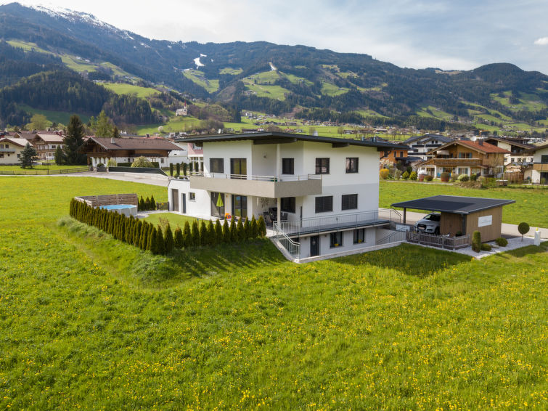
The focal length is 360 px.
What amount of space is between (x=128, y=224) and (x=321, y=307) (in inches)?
531

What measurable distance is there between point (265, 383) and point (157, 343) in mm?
4663

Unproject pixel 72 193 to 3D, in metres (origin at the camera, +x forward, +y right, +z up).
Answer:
(46.88, -25.93, 1.54)

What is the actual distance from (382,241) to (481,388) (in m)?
20.8

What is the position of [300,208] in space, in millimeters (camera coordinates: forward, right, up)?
(28047, 2017, -252)

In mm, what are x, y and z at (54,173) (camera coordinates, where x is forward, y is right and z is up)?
(72062, -43608, 6261)

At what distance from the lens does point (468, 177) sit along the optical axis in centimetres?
6181

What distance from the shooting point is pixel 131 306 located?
16.4 meters

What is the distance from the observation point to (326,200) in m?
29.3

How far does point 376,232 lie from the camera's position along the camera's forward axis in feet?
104

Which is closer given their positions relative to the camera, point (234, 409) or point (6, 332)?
point (234, 409)

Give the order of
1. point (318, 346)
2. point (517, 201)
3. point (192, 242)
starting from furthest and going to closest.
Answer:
point (517, 201)
point (192, 242)
point (318, 346)

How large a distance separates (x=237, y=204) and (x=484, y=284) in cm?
1832

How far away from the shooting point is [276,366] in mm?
12453

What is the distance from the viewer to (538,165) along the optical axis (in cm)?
5716

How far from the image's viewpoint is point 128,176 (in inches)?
2704

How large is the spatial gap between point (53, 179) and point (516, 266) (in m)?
64.6

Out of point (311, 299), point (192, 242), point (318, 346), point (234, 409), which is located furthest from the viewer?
point (192, 242)

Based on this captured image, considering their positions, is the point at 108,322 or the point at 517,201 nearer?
the point at 108,322

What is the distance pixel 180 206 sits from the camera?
118 feet

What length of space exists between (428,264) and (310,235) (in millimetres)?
8189

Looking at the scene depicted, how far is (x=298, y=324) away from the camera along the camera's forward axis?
15367mm

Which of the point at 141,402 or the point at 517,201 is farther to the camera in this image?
the point at 517,201
